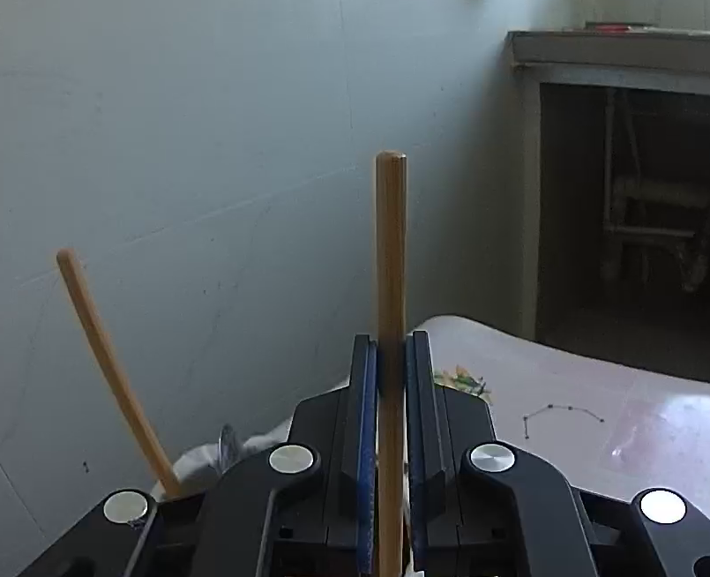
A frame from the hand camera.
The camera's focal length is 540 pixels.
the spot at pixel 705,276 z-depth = 1.265 m.
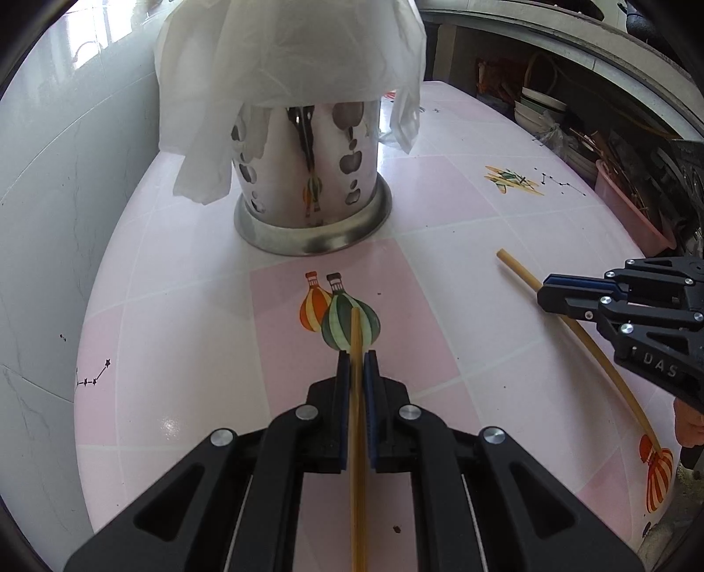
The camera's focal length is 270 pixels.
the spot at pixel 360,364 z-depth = 0.126 m.
